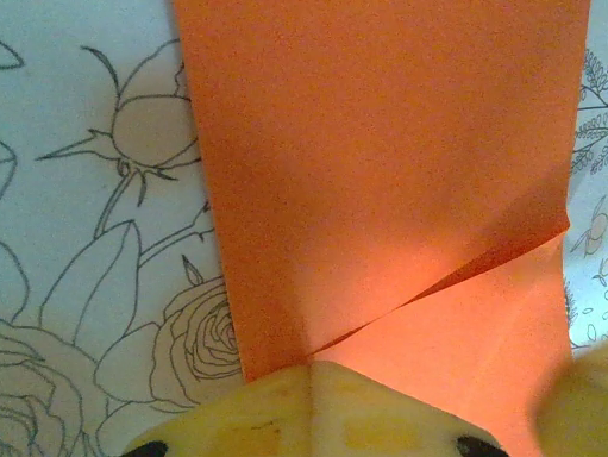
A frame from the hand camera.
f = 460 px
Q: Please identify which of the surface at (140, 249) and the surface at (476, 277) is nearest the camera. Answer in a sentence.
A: It looks like the surface at (140, 249) is nearer.
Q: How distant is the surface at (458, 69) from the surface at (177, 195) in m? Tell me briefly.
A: About 0.06 metres, straight-line.
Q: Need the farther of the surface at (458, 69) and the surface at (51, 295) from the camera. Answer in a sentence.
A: The surface at (458, 69) is more distant.
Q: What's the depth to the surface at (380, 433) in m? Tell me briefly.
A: Roughly 0.07 metres from the viewpoint.
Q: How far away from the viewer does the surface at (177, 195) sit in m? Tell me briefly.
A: Somewhere near 0.07 metres.
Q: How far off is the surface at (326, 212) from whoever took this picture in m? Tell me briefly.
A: 0.08 metres from the camera.
